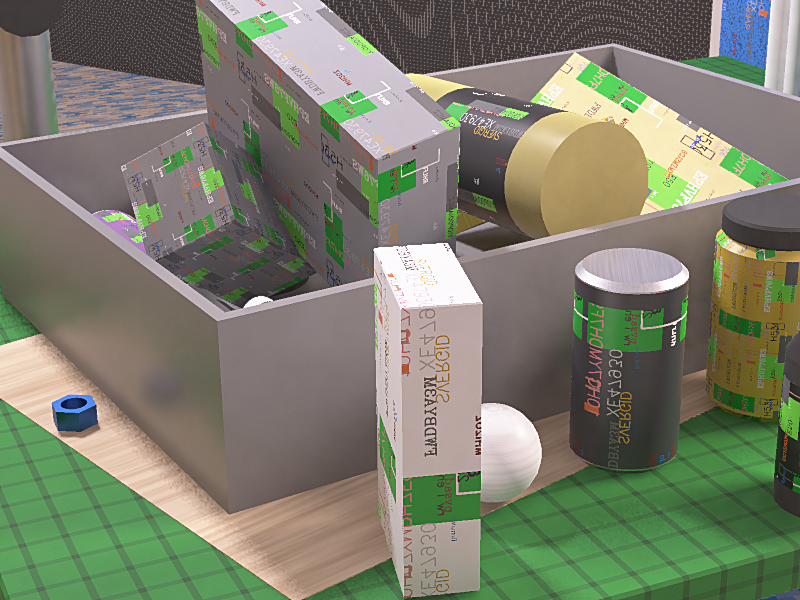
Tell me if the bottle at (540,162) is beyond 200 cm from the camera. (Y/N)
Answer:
N
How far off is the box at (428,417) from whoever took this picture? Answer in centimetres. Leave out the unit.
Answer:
75.8
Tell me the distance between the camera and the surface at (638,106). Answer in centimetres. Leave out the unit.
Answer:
123.3
